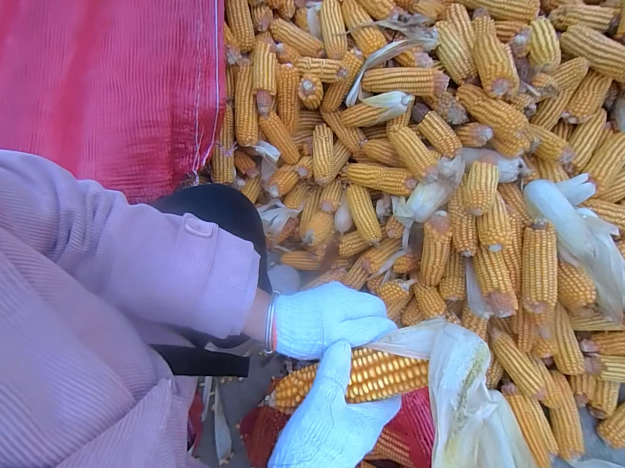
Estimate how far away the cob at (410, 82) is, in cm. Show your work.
Edge pixels: (362, 79), (448, 83)
Actual size ≈ 15.8 cm
Size in the image = √((448 - 362)² + (83 - 79)²) = 86 px
Focal length ≈ 320 px
Depth = focal length · actual size / size in the image = 320 · 15.8 / 86 = 58.8 cm
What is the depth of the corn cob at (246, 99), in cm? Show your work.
Edge pixels: (243, 63), (248, 147)
Actual size ≈ 16.7 cm
Size in the image = √((248 - 243)² + (147 - 63)²) = 84 px
Depth = focal length · actual size / size in the image = 320 · 16.7 / 84 = 63.6 cm
